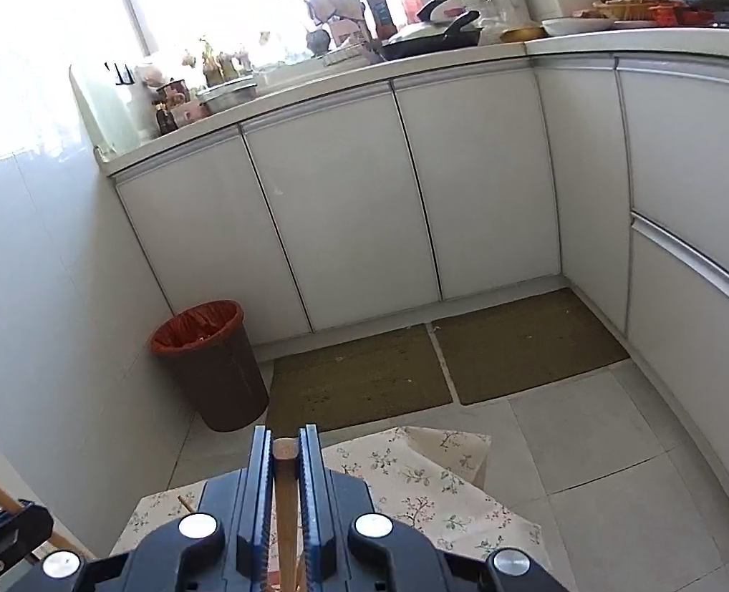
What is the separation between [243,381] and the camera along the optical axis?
1.121 meters

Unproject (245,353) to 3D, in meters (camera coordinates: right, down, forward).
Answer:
(-0.312, 0.150, 1.124)

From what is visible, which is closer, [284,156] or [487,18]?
[284,156]

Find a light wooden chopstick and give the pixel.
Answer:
(286,547)

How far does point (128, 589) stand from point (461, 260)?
1.270 m

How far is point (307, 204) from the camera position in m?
1.158

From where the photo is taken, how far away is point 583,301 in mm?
1274

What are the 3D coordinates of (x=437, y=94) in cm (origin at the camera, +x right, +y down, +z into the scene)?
(20.5, -51.7, 105.0)

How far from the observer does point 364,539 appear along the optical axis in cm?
7.2

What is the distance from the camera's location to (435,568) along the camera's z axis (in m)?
0.065

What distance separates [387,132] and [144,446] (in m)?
1.003

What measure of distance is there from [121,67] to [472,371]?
1.498m

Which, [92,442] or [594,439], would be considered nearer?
[92,442]

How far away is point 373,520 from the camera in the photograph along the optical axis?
0.077 metres

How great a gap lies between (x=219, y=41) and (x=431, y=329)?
133.1 centimetres

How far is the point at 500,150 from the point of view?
3.678 feet

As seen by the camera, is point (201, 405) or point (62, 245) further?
point (201, 405)

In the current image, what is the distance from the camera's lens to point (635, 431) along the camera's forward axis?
32.20 inches
